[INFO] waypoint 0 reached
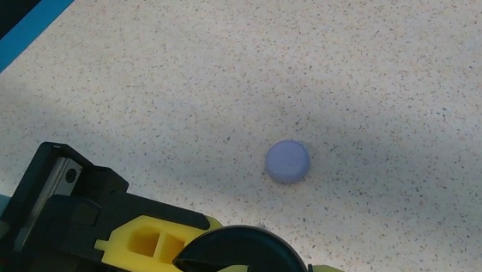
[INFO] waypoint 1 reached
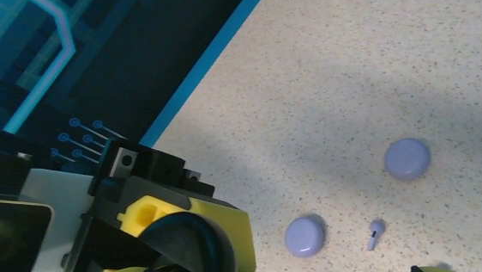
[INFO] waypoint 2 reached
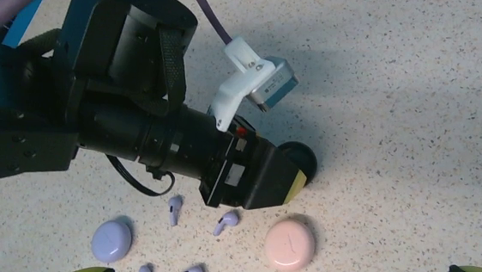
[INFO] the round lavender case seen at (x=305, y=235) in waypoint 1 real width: 5 cm
